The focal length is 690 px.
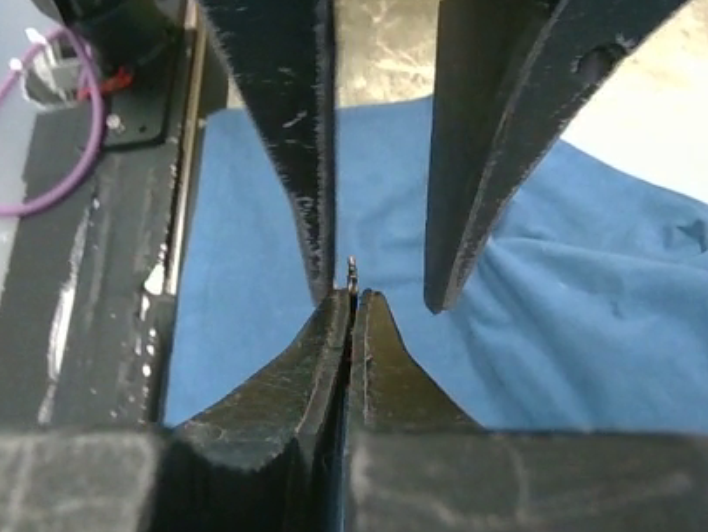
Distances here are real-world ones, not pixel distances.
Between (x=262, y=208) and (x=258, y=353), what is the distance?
10.2cm

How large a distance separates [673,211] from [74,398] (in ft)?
1.23

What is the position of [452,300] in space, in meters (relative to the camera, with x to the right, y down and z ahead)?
(0.023, 0.008, 0.161)

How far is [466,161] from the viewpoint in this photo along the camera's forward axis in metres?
0.14

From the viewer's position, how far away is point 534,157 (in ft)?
0.40

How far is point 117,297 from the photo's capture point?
45.9 cm

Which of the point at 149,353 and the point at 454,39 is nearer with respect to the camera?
the point at 454,39

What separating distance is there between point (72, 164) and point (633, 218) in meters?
0.40

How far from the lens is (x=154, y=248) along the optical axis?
0.47 metres

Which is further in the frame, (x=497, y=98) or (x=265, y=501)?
(x=497, y=98)

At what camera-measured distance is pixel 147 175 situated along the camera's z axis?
0.50m

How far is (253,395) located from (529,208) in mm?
349

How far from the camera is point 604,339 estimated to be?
302 millimetres

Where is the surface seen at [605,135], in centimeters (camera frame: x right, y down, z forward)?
(16.3, -8.4, 43.2)

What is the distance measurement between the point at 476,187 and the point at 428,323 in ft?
0.91

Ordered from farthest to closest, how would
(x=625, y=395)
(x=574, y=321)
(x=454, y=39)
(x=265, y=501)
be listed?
(x=574, y=321)
(x=625, y=395)
(x=454, y=39)
(x=265, y=501)

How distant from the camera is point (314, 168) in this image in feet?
0.40

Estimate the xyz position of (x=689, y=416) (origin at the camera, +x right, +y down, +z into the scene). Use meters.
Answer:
(0.136, 0.061, 0.276)

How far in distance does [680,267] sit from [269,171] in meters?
0.28

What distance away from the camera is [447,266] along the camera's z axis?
15.3 cm

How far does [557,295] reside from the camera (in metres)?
0.33

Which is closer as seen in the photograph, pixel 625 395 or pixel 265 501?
pixel 265 501

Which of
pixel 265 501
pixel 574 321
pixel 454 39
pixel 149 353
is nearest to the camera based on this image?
pixel 265 501
